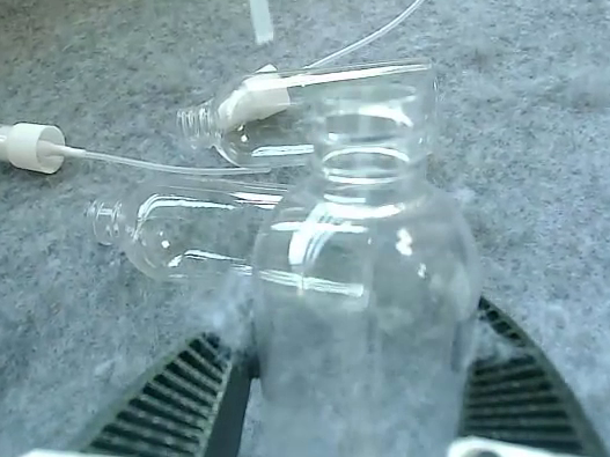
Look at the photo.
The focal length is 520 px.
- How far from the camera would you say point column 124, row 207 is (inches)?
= 9.2
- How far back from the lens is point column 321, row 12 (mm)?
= 316
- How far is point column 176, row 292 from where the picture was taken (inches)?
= 8.1
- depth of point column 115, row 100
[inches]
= 11.1
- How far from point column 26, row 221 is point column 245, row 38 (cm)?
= 15.9
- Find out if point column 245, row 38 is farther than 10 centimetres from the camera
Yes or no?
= yes
